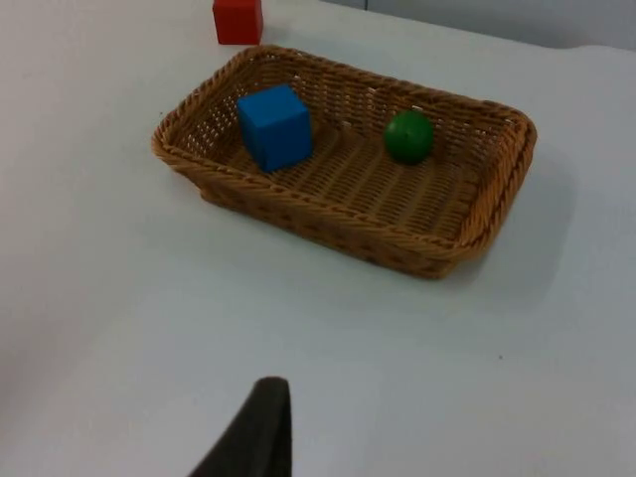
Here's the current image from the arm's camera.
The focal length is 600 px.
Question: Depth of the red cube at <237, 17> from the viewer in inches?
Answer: 27.3 inches

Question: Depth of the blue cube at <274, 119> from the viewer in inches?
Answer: 20.3 inches

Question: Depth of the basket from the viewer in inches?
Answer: 19.9 inches

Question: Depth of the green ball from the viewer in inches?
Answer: 20.8 inches

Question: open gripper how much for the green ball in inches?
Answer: 1.7 inches

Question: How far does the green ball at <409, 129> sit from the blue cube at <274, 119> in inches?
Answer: 4.6 inches

